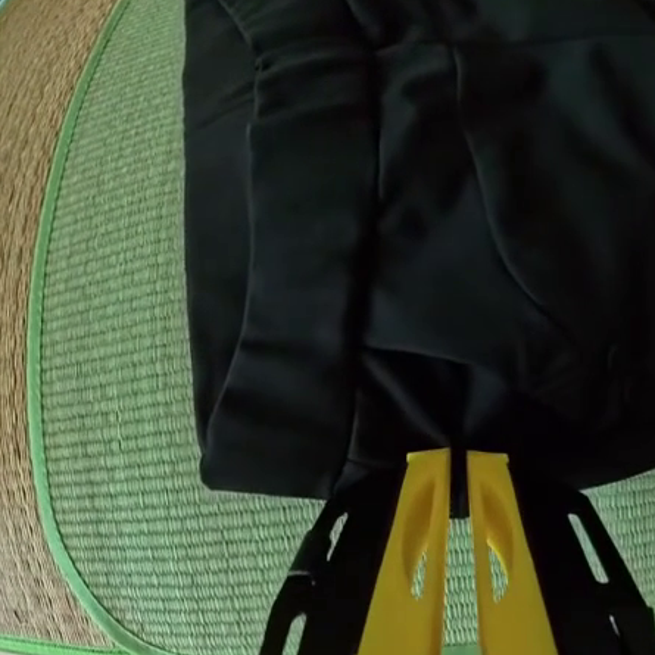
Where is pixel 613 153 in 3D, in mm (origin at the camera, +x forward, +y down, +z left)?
(189, -108, -141)

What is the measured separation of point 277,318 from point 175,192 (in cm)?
11.6

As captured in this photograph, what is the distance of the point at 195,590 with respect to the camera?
0.633ft

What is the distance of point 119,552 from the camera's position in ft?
0.677

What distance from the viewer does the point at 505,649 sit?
0.050m

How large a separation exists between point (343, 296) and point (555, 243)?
0.098m

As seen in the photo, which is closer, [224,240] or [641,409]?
[641,409]

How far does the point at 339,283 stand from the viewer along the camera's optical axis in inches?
7.28

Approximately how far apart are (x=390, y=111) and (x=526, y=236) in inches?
3.70

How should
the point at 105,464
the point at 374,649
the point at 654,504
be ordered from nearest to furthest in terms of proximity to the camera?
the point at 374,649 < the point at 654,504 < the point at 105,464

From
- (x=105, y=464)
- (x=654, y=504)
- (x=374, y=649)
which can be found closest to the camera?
(x=374, y=649)

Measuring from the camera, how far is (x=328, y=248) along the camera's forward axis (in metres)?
0.189

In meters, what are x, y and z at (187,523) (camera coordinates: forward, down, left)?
(0.201, 0.094, 0.079)

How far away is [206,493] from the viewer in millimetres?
203

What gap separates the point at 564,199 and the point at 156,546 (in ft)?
0.911

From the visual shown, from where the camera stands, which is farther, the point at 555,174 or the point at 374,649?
the point at 555,174

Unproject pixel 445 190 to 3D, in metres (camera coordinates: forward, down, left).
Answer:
(0.195, -0.068, -0.051)

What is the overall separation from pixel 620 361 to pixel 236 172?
8.52 inches

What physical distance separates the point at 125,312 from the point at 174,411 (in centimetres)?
6.5

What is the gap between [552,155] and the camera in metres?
0.194

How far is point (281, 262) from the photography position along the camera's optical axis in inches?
7.71

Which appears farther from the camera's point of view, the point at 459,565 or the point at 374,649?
the point at 459,565

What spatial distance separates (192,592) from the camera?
0.193 meters
